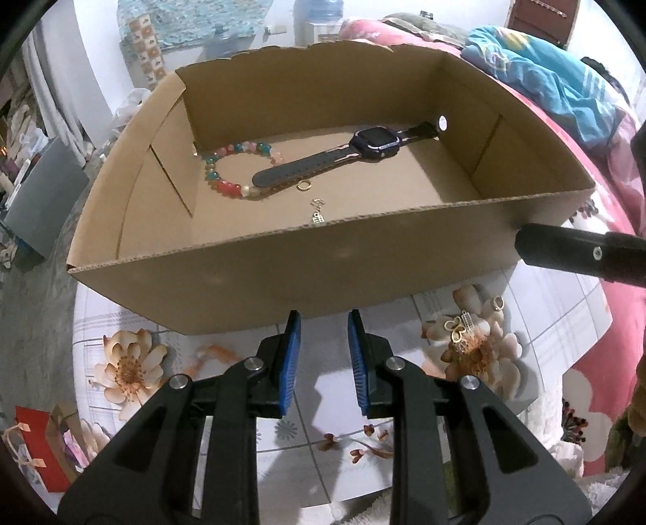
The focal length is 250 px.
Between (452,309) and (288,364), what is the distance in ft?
0.47

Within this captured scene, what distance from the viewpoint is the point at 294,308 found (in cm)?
13.9

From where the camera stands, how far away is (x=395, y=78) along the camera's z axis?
215 mm

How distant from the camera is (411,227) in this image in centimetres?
8.2

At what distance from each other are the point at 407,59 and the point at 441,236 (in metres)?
0.23

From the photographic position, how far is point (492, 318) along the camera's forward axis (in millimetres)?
166

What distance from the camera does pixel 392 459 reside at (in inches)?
4.75

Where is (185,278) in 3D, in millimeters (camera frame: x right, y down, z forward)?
(-53, 8, 83)

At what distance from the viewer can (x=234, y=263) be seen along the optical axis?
8.0 cm

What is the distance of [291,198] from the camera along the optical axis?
21.2 centimetres

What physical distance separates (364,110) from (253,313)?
0.25 metres

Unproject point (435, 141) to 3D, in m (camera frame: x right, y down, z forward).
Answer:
(0.136, -0.144, 0.262)

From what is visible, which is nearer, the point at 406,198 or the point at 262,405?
the point at 262,405

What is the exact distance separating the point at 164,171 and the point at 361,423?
0.747 feet

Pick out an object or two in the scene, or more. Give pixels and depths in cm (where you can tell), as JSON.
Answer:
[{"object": "dark smartwatch", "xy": [355, 152], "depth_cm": 23.6}, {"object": "small gold ring", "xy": [303, 185]}, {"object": "open cardboard box", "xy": [283, 263], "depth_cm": 8.7}, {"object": "blue blanket", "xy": [544, 69]}, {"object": "small earring", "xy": [318, 212], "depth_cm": 20.5}, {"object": "coloured bead bracelet", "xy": [226, 178]}]

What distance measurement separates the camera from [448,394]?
0.211 feet

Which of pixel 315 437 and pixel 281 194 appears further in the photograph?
pixel 281 194

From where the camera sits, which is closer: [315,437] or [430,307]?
[315,437]
